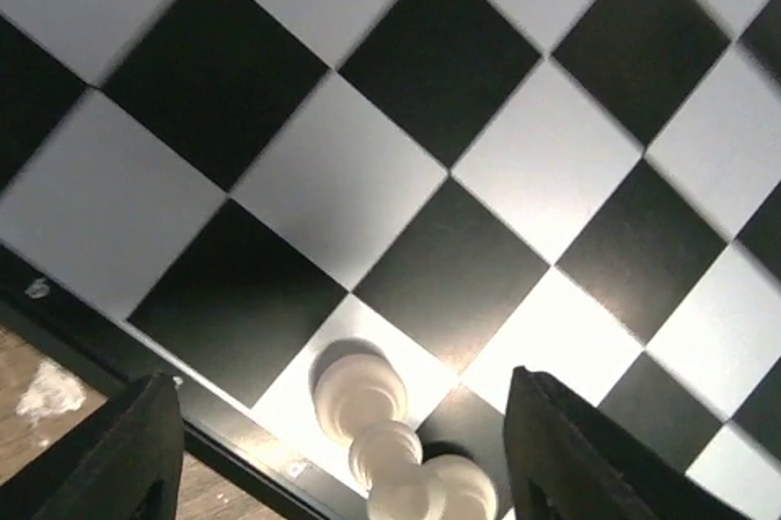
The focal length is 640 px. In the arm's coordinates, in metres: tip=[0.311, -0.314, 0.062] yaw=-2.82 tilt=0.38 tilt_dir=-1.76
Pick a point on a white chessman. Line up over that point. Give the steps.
White chessman: at (437, 502)
Going straight down, the gripper lands at: (311, 331)
Gap right in the picture ≈ 0.014 m
Gap up in the picture ≈ -0.015 m
Picture right, in the arm's axes = (cos(yaw), sin(yaw)) = (cos(-2.82), sin(-2.82)) = (-0.949, -0.316)
Picture up, in the arm's axes = (-sin(yaw), cos(yaw)) = (0.316, -0.949)
Move = gap right * picture right + gap up * picture up = 0.014 * (-0.949, -0.316) + (-0.015) * (0.316, -0.949) = (-0.018, 0.010) m
Goal = tip + move = (0.311, -0.314) + (-0.018, 0.010) = (0.293, -0.304) m
Distance to move = sqrt((-0.018)^2 + 0.010^2) = 0.021 m
Already lined up (within 0.02 m)? 0.021 >= 0.02, so no
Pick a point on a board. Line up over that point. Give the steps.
Board: at (245, 82)
Going straight down, the gripper lands at: (311, 331)
Gap right in the picture ≈ -0.012 m
Gap up in the picture ≈ 0.050 m
Picture right, in the arm's axes = (cos(yaw), sin(yaw)) = (cos(-2.82), sin(-2.82)) = (-0.949, -0.316)
Picture up, in the arm's axes = (-sin(yaw), cos(yaw)) = (0.316, -0.949)
Move = gap right * picture right + gap up * picture up = -0.012 * (-0.949, -0.316) + 0.050 * (0.316, -0.949) = (0.027, -0.044) m
Goal = tip + move = (0.311, -0.314) + (0.027, -0.044) = (0.338, -0.358) m
Distance to move = sqrt(0.027^2 + (-0.044)^2) = 0.052 m
Already lined up (within 0.02 m)? 0.052 >= 0.02, so no
